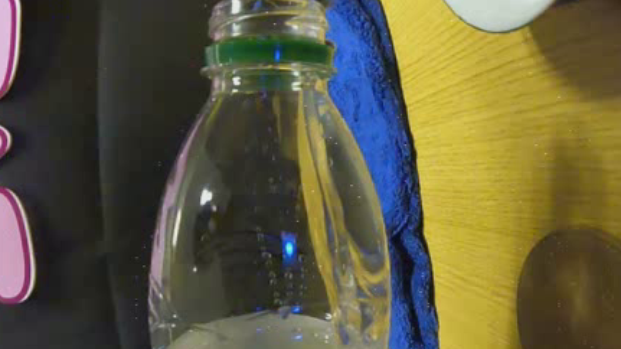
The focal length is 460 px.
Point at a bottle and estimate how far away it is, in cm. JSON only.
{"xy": [265, 268], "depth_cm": 9.5}
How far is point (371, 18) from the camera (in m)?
0.29
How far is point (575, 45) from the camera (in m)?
0.12
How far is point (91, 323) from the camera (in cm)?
38.6
